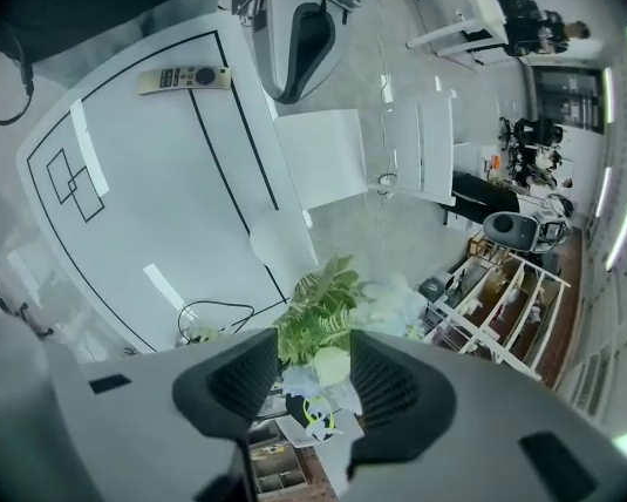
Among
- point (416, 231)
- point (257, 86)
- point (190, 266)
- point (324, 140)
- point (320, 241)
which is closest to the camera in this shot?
point (257, 86)

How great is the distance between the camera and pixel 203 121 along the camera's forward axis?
24.3 centimetres

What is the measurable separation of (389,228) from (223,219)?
1554mm

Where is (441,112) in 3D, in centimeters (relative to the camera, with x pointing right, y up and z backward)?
(38.9, 41.9, -37.5)

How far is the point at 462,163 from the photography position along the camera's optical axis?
4.592 feet

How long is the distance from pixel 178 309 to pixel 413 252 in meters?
2.145

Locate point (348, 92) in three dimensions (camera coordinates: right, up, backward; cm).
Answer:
(24.7, 111.4, -96.5)

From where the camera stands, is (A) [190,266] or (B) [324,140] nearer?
(A) [190,266]

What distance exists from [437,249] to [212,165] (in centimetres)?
261.7

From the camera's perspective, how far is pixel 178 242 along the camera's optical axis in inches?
12.38

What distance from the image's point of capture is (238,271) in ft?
1.285

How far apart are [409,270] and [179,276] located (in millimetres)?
2247

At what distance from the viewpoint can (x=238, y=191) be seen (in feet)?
1.063

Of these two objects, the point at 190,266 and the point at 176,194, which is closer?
the point at 176,194

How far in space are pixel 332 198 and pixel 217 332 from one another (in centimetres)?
67.7

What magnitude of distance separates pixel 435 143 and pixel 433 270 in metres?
2.366

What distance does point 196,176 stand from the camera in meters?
0.281

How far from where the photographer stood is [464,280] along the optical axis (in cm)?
258.5

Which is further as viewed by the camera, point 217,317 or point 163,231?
point 217,317

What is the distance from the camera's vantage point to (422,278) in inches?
88.30

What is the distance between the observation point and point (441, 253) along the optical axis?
86.35 inches

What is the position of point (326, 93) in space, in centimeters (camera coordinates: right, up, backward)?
(8.5, 104.6, -92.7)

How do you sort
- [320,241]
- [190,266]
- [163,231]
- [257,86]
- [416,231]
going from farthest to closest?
[416,231] → [320,241] → [190,266] → [163,231] → [257,86]
